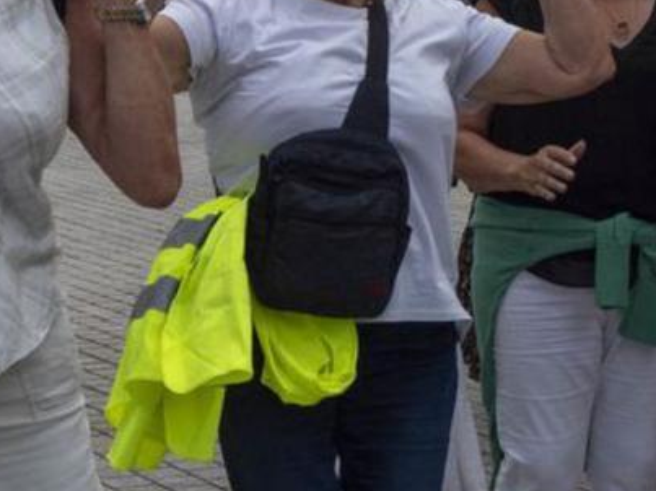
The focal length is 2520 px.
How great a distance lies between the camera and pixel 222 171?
200 inches

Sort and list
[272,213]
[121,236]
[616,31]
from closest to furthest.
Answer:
1. [272,213]
2. [616,31]
3. [121,236]

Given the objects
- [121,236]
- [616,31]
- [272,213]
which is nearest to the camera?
[272,213]

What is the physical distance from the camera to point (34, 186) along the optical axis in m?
4.20

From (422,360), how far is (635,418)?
3.44ft

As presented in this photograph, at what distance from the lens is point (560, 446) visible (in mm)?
5730

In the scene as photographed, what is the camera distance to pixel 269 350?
4785 millimetres

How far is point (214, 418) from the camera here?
187 inches

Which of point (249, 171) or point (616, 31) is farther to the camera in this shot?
point (616, 31)

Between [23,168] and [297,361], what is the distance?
0.84 metres

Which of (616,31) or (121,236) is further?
(121,236)

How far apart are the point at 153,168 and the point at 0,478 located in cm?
57

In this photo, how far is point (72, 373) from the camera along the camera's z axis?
14.2 feet

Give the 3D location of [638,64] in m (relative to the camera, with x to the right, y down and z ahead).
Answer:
(0.73, -0.43, 5.90)

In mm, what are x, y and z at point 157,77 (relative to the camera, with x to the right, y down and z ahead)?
(-285, -282, 4234)

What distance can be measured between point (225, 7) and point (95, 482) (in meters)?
1.10

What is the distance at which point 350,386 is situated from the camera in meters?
4.88

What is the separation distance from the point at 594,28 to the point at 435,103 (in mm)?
402

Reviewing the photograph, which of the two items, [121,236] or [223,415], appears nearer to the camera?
[223,415]

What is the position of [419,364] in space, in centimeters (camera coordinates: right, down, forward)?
(18, 23, 495)

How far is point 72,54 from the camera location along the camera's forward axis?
14.1 feet

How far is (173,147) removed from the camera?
421 centimetres

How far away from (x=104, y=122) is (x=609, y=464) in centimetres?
200
